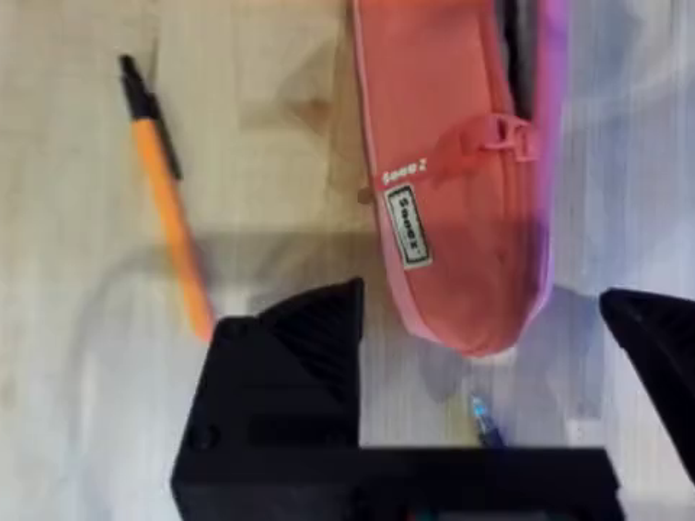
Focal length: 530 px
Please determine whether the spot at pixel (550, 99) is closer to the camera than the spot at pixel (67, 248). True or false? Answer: true
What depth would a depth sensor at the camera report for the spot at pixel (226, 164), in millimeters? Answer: 268 millimeters
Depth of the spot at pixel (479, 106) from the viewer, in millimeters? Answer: 189 millimeters
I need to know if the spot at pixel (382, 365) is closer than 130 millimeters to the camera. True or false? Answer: false
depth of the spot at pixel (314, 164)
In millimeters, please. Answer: 270 millimeters
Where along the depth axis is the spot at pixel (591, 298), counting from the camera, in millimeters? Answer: 272 millimeters
